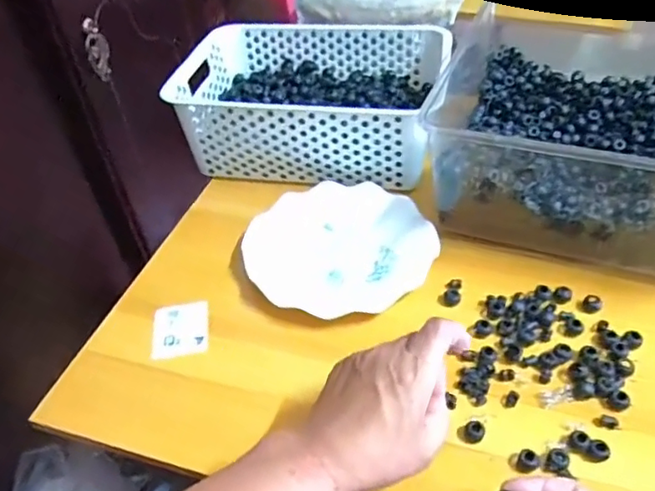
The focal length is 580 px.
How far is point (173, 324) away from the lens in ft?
1.789

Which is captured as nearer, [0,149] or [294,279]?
[294,279]

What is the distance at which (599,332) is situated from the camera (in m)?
0.497

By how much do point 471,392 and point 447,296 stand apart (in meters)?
0.100

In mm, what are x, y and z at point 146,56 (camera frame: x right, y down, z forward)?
(-315, -329, 1009)

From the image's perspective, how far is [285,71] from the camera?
783 mm

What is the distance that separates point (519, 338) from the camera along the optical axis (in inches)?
19.66

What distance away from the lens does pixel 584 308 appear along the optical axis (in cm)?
52.2

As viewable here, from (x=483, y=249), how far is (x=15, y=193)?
2.089 ft

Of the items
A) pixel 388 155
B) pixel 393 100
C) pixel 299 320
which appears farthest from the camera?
pixel 393 100

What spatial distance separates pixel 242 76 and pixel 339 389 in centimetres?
54.0

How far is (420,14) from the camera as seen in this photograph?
3.498 feet

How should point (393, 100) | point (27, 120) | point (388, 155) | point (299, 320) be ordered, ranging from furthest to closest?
point (27, 120), point (393, 100), point (388, 155), point (299, 320)

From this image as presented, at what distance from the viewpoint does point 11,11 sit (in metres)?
0.736

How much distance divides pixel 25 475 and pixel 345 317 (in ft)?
1.891

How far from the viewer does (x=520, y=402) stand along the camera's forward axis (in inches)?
18.08

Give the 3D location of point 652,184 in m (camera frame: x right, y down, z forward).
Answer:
(0.338, -0.063, 0.605)

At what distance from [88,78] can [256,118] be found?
14.55 inches

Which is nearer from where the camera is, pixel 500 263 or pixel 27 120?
pixel 500 263

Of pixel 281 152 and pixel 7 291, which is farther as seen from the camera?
pixel 7 291

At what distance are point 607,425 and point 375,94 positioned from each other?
444 millimetres

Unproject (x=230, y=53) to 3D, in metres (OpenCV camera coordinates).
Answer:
(-0.130, -0.257, 0.777)

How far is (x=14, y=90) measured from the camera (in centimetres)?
76.9
